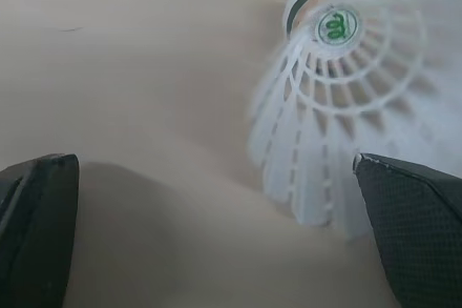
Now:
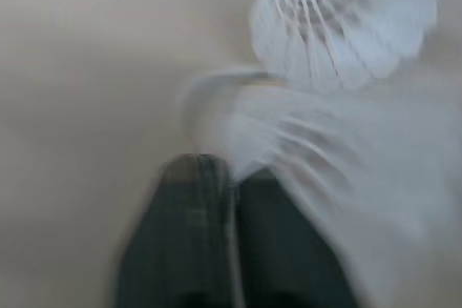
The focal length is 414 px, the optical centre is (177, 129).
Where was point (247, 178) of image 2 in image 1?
moved
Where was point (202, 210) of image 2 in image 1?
on the gripper
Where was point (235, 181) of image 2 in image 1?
moved
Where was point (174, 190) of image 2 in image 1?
on the gripper
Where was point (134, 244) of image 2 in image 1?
on the gripper
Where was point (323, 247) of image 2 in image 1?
on the gripper
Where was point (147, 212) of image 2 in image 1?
on the gripper
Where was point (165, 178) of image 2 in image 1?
on the gripper
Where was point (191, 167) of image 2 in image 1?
on the gripper
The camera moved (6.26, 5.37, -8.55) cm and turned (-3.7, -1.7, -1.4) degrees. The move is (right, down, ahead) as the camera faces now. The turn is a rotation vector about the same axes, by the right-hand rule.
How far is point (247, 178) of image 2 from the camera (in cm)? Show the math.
Match in image 1: it moved, so can't triangulate
Depth by eye ~ 8.0 cm
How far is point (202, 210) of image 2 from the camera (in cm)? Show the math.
Match in image 1: it moves with the camera, so can't triangulate
Depth by eye ~ 7.0 cm
